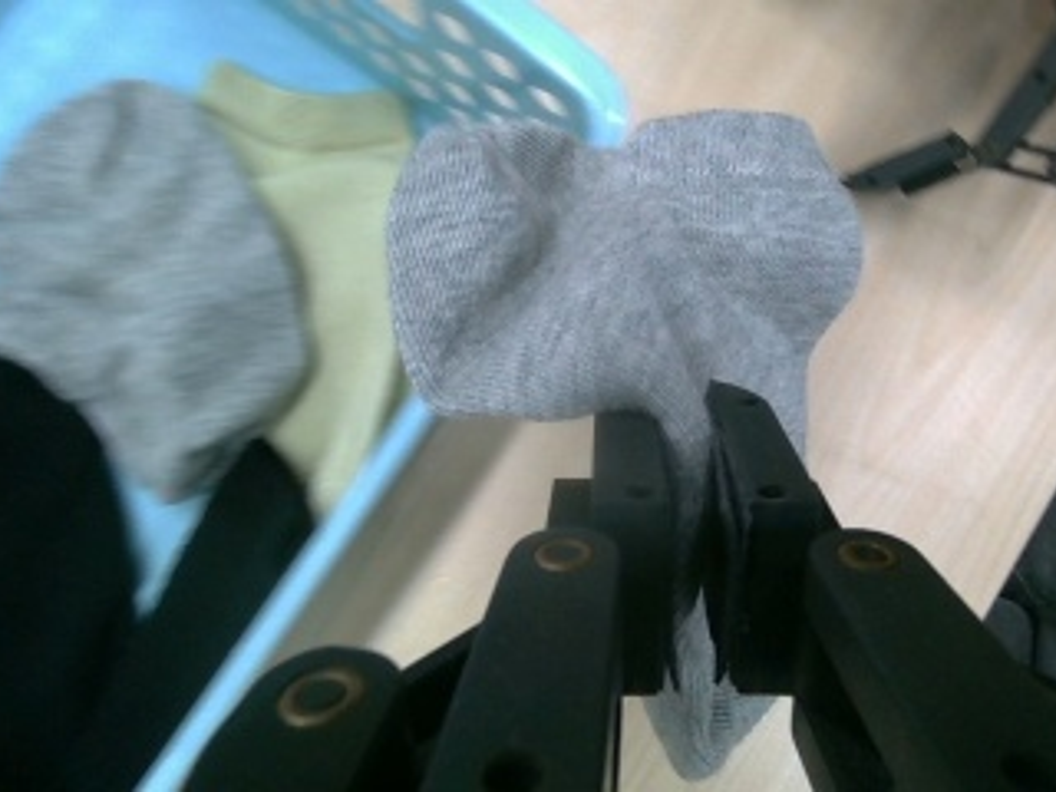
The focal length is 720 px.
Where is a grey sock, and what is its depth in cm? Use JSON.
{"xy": [136, 301], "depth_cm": 20.8}
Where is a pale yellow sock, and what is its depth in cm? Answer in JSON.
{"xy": [321, 143], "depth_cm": 23.3}
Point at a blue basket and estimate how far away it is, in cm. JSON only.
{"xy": [476, 57], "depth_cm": 18.6}
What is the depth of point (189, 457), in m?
0.207
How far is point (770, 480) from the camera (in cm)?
8.3
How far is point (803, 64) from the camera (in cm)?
26.5
